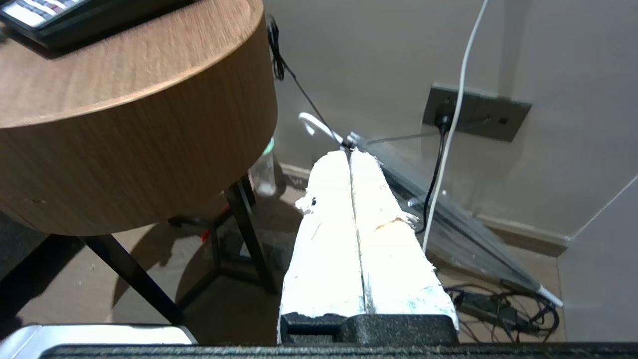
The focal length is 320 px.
Let me check the distance from point (603, 99) to point (306, 45).
Options: 105.0 centimetres | 50.4 centimetres
50.4 centimetres
Please report the distance between the lens and point (603, 99).
Options: 15.2 centimetres | 8.4 centimetres | 27.5 centimetres | 49.6 centimetres
49.6 centimetres
Depth reading at point (22, 154)?
Options: 2.7 centimetres | 5.7 centimetres | 12.2 centimetres | 26.3 centimetres
26.3 centimetres
Could you work out the distance between point (609, 251) and point (417, 61)?
Options: 52.0 centimetres | 91.7 centimetres
52.0 centimetres
How far back from the lens is point (609, 251)?
Options: 36.6 centimetres | 60.9 centimetres | 101.5 centimetres | 169.0 centimetres
60.9 centimetres
Is point (72, 279) or point (569, 114) the nearer one?
Options: point (569, 114) | point (72, 279)
point (569, 114)
